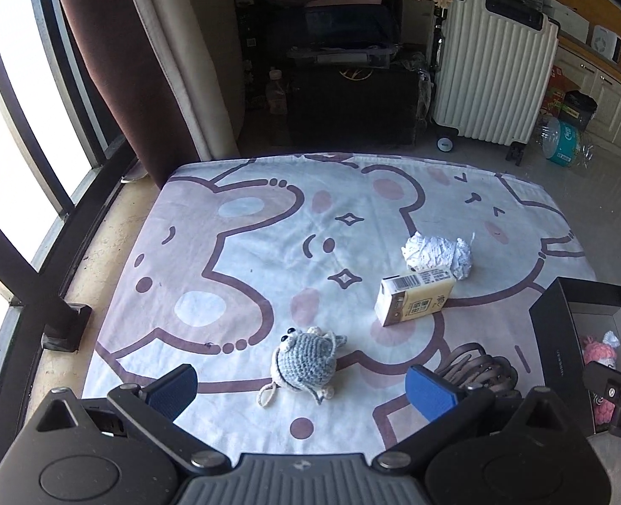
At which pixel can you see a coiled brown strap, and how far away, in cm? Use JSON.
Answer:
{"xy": [482, 366], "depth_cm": 22.7}

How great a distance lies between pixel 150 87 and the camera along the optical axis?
0.372 metres

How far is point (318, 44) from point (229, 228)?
2.132 feet

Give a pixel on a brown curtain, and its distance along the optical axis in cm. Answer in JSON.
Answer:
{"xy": [112, 70], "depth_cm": 31.8}

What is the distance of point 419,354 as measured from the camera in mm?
292

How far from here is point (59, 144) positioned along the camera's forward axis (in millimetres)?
375

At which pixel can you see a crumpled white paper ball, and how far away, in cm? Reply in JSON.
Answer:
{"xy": [438, 255], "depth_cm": 32.9}

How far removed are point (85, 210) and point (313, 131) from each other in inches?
23.04

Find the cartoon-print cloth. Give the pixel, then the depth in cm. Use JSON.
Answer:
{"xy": [260, 247], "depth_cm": 39.2}

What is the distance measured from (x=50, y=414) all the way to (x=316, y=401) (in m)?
0.241

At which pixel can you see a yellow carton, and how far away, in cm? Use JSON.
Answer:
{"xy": [415, 300], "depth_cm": 28.9}

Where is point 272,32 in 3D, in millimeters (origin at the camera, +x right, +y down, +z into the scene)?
(-107, -676, 783)

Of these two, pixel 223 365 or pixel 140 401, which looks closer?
pixel 140 401

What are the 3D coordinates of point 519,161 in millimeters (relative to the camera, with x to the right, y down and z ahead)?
(693, -327, 854)

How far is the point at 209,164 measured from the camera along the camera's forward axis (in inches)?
20.50

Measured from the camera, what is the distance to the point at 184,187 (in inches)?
19.18

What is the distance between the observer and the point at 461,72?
69.7 cm

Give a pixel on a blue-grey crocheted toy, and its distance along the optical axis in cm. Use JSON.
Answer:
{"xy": [307, 360], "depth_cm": 24.3}

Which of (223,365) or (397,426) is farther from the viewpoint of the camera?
(223,365)

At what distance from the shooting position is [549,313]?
0.278m

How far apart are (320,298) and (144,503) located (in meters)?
0.302

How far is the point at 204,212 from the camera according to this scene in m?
0.445
